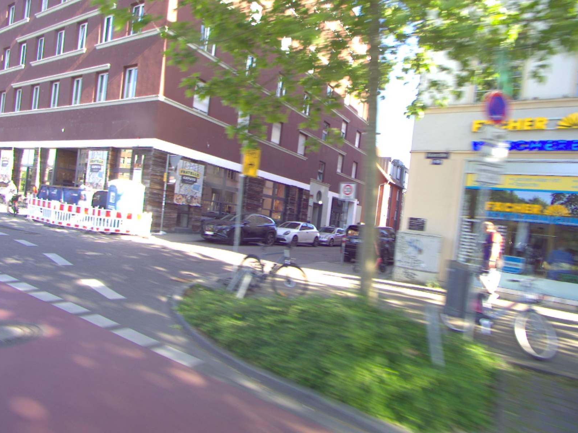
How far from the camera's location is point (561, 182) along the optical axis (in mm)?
8592

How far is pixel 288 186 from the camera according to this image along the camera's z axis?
27231 mm

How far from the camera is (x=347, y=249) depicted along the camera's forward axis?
49.9ft

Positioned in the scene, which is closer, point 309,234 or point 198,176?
point 198,176

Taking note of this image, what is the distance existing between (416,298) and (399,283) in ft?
6.55

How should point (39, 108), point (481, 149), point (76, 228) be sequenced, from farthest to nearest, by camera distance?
point (39, 108) > point (76, 228) > point (481, 149)

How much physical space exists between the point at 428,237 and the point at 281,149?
1723 cm

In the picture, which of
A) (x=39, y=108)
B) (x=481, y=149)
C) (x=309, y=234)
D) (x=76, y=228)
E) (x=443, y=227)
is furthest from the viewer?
(x=39, y=108)

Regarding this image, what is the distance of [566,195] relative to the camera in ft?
27.8

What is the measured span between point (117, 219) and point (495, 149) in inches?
581

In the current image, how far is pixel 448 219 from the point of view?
9.99 meters

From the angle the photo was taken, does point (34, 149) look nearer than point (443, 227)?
No

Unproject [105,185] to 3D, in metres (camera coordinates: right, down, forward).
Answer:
(-9.60, -1.56, 18.99)

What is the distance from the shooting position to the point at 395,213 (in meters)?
50.1

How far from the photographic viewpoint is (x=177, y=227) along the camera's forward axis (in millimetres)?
18991

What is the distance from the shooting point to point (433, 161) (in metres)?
10.3

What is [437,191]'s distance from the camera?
10.2 metres

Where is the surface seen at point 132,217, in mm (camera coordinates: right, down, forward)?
(-6754, 59, 15548)

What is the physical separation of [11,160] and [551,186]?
101 ft

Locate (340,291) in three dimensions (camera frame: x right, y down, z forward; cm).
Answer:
(118, 168, 818)

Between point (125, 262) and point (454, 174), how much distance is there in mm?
9153

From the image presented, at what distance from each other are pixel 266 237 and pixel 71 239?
28.3ft
